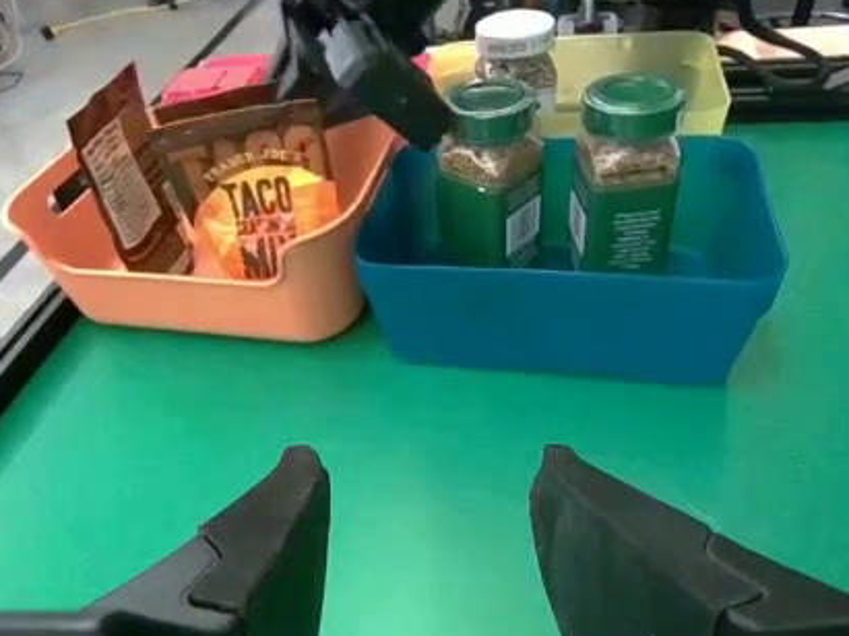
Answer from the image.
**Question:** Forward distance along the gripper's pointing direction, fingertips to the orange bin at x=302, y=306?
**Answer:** 25.1 centimeters

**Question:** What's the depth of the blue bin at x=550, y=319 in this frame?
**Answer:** 31.1 centimeters

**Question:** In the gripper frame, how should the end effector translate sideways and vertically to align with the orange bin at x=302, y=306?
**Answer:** 4.5 centimeters to the left; 3.7 centimeters down

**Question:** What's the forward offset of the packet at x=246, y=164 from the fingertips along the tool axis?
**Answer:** 25.3 centimeters

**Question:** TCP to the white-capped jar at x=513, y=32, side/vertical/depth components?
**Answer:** 7.4 centimeters to the right; 10.6 centimeters up; 33.2 centimeters forward

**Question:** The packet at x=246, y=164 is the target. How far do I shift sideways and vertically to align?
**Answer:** 7.1 centimeters to the left; 3.6 centimeters up

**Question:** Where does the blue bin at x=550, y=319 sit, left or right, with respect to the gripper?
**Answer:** Right

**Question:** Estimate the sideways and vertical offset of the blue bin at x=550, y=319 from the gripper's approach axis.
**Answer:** 7.5 centimeters to the right; 3.0 centimeters down

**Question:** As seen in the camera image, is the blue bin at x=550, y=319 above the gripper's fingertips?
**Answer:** Yes

